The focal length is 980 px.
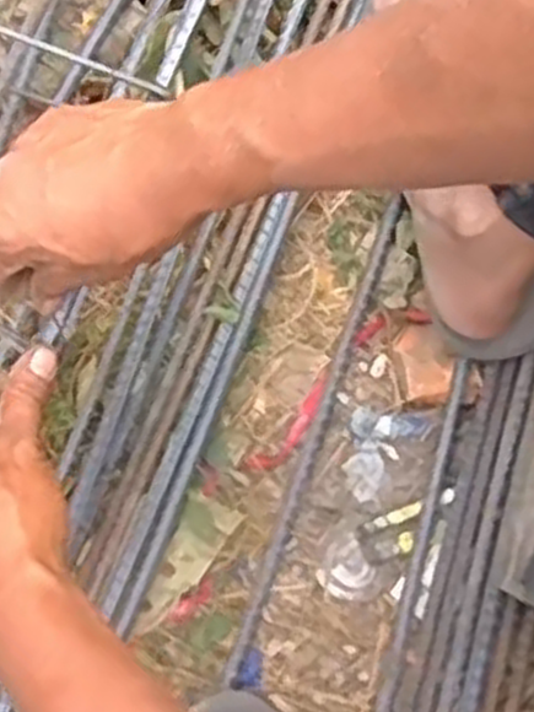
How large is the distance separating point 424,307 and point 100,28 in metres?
0.300

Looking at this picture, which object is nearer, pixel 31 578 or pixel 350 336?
pixel 31 578

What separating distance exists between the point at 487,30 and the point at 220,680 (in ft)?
1.620

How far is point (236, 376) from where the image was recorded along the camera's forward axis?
26.65 inches

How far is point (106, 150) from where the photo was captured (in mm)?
423

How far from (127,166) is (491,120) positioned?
169 mm

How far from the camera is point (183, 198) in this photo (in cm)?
40.5

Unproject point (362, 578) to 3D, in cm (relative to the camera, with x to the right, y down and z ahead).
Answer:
(6.2, 14.2, 67.4)

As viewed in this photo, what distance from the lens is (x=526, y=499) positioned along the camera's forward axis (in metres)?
0.638

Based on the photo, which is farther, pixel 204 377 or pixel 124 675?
pixel 204 377

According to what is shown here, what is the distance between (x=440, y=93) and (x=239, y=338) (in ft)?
1.148

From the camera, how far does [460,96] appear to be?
0.315 meters

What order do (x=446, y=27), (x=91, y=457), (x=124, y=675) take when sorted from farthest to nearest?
(x=91, y=457) → (x=124, y=675) → (x=446, y=27)

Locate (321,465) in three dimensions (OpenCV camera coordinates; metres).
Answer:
(0.036, 0.071, 0.681)

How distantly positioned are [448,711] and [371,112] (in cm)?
44.5

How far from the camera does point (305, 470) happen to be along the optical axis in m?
0.679

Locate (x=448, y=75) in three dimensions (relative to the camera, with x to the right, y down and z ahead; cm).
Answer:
(6.0, -9.2, 31.6)

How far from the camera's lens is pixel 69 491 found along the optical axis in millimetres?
643

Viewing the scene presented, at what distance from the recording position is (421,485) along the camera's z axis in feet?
2.216

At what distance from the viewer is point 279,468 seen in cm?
68.3

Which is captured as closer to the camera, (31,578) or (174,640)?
(31,578)

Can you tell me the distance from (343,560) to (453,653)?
0.286ft

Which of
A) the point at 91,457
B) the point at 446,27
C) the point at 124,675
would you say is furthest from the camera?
the point at 91,457
